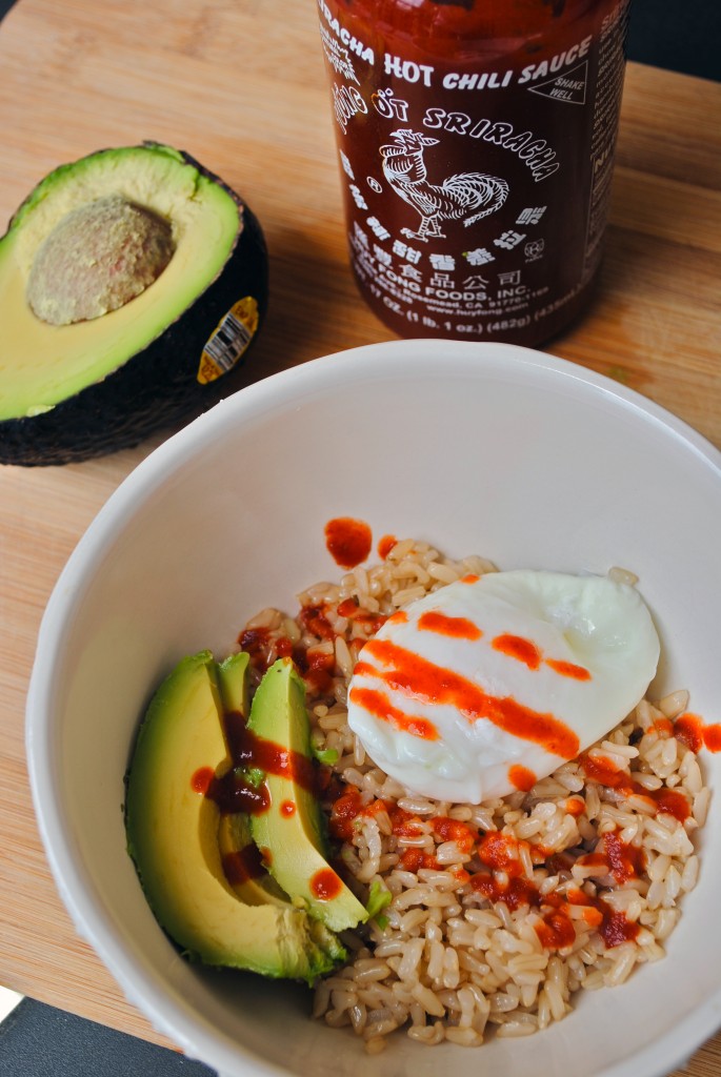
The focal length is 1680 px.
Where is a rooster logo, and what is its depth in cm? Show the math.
Location: (434, 195)
Opposite edges: (380, 154), (487, 216)
Span in the image = sqrt((487 - 380)^2 + (216 - 154)^2) = 124 px
Real span ≈ 2.9 cm
Depth = focal length * real span / span in the image = 1680 * 2.9 / 124 = 39.3 cm
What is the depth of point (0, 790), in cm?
41.5
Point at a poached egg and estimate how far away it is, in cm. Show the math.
Location: (499, 679)
Opposite edges: (357, 733), (652, 622)
Span in the image = sqrt((652 - 357)^2 + (733 - 622)^2) = 315 px
Real span ≈ 7.3 cm
Depth = focal length * real span / span in the image = 1680 * 7.3 / 315 = 38.9 cm
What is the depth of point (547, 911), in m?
0.37
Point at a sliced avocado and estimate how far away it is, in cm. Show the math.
Location: (193, 838)
Opposite edges: (154, 696), (255, 971)
Span in the image = sqrt((255 - 154)^2 + (971 - 696)^2) = 293 px
Real span ≈ 6.4 cm
Depth = focal length * real span / span in the image = 1680 * 6.4 / 293 = 36.7 cm
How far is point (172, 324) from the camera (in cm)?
41.1
